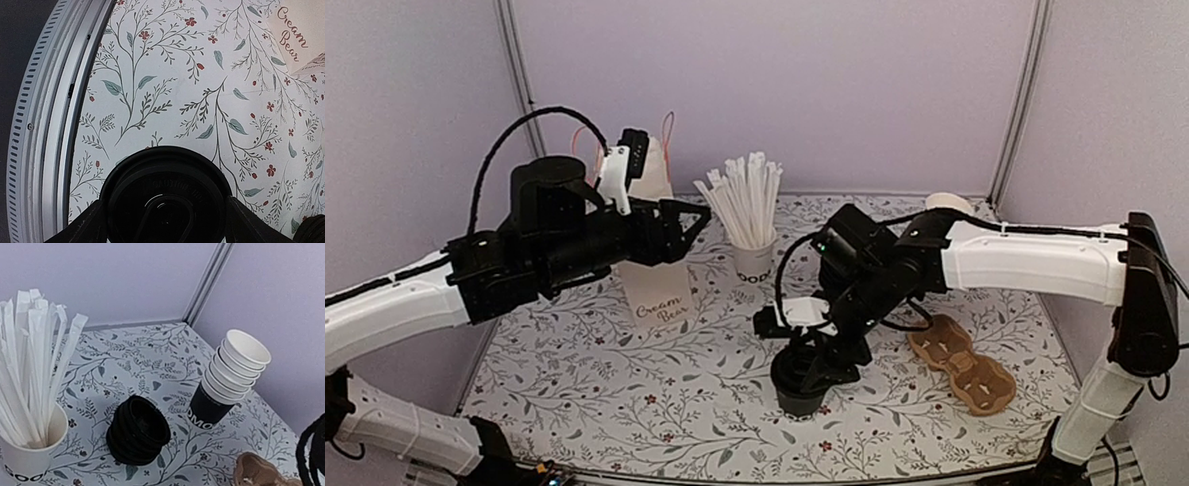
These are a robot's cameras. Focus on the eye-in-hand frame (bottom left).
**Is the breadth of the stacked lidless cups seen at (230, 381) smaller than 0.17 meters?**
yes

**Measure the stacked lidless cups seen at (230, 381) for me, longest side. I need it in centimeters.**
about 19.1 centimeters

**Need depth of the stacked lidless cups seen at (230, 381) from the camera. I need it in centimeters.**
about 49.9 centimeters

